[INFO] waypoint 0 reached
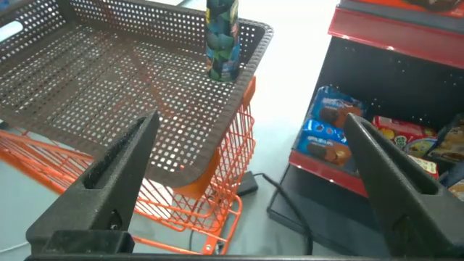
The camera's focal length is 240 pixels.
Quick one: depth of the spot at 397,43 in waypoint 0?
14.0 inches.
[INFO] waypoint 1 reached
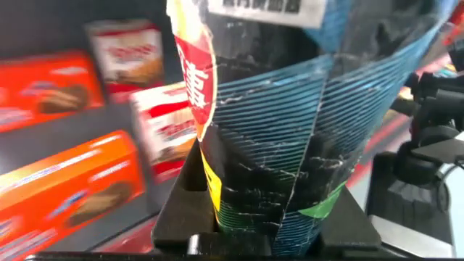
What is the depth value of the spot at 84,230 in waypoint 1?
11.5 inches.
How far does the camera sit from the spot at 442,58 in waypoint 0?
13.3 inches.
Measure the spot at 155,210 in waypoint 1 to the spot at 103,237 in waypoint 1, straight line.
2.7 inches.
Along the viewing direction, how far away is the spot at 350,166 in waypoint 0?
24.4 inches.
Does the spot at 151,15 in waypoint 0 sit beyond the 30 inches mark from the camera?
Nope.
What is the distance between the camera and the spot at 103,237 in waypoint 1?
11.5 inches.
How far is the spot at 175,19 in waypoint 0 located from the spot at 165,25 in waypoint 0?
1.2 inches.
